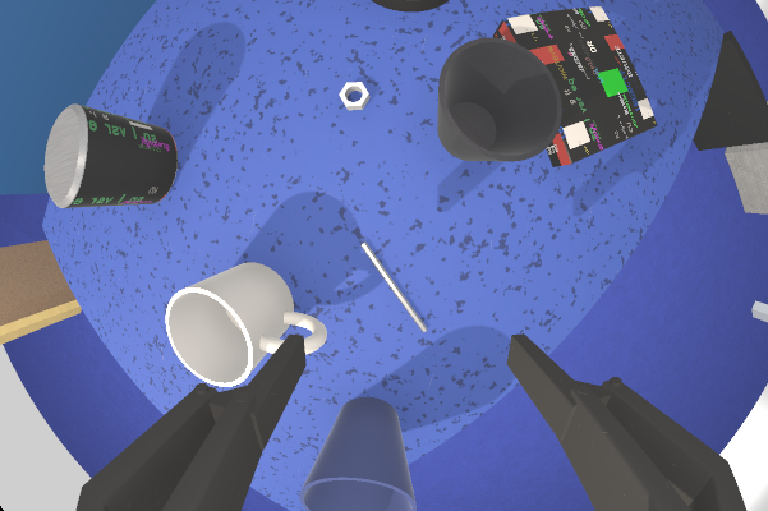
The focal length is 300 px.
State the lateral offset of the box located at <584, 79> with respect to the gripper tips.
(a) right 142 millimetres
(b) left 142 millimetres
(a) right 142 millimetres

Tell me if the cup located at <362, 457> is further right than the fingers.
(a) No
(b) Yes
(a) No

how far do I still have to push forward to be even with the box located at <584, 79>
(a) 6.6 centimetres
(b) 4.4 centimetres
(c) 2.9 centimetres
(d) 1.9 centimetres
(a) 6.6 centimetres

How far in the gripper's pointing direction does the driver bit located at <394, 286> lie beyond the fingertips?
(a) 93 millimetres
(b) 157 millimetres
(a) 93 millimetres

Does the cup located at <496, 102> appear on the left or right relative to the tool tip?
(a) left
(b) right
(b) right

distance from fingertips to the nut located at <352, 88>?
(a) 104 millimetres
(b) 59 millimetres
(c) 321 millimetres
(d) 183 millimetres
(d) 183 millimetres

